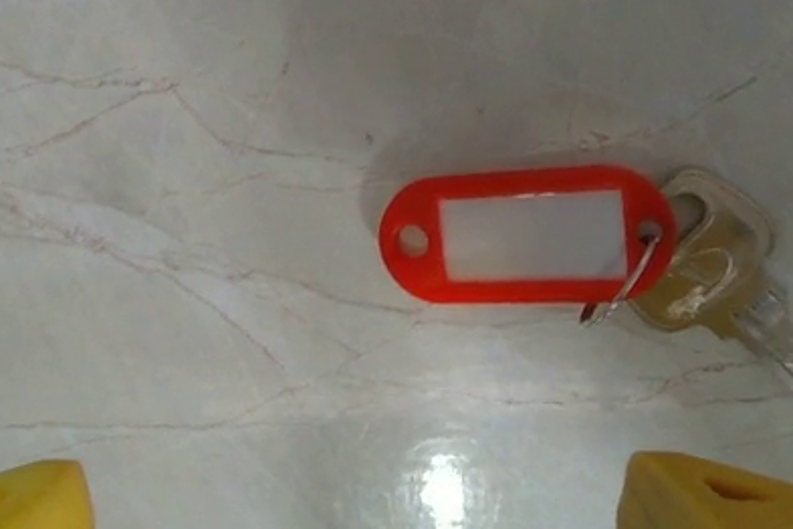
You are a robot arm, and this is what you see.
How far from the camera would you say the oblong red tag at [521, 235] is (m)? 0.134 metres.
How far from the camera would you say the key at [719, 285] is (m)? 0.125 metres.
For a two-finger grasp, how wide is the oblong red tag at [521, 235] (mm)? 22 millimetres.
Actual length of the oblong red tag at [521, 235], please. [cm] 4.8 centimetres.
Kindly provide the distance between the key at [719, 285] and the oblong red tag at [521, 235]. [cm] 3.2 centimetres.
